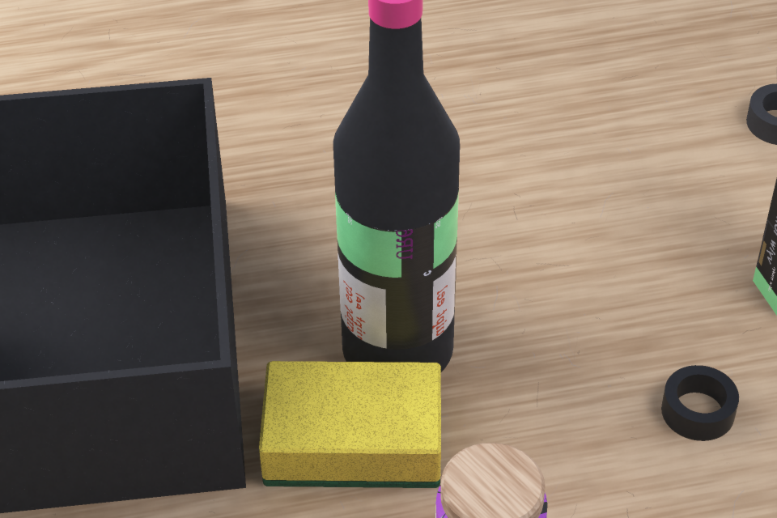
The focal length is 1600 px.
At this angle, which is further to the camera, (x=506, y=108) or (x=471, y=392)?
(x=506, y=108)

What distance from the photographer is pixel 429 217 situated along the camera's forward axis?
3.129ft

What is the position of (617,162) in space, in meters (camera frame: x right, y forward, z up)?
(0.174, 1.212, 0.073)

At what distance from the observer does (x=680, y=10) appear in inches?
52.72

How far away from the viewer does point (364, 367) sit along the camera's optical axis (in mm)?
1025

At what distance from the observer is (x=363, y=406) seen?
1003 millimetres

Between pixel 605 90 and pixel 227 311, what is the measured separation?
0.44 metres

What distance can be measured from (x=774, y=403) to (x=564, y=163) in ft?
0.86

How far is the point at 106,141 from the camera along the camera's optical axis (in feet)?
3.68

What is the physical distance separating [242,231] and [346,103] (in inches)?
6.29

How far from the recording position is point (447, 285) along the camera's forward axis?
101.6cm

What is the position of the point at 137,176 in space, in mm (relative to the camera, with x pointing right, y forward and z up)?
(-181, 1150, 59)

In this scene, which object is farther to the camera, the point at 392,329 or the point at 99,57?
the point at 99,57

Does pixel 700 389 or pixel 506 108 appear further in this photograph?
pixel 506 108

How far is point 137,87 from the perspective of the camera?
3.585 feet

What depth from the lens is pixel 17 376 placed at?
3.507ft

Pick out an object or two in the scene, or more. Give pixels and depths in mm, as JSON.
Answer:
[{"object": "bottle", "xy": [396, 202], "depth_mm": 937}, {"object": "sponge", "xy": [351, 424], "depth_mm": 994}]

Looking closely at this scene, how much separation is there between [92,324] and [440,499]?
0.33 metres
